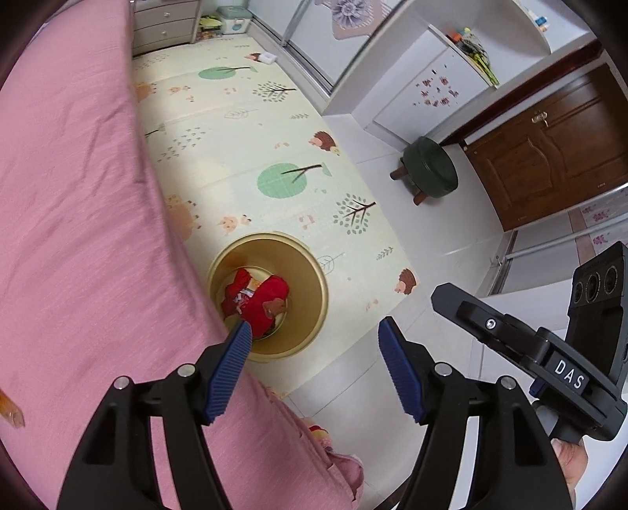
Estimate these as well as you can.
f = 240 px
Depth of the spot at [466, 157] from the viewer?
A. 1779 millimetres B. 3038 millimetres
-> A.
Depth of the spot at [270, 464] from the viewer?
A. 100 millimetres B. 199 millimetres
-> B.
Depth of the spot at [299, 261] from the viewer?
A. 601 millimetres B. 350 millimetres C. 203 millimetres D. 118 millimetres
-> A.
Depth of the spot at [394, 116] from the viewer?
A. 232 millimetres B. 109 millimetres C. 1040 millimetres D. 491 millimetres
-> C.
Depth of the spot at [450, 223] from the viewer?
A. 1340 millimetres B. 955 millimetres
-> A.
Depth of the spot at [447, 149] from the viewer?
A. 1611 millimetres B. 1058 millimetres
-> A.
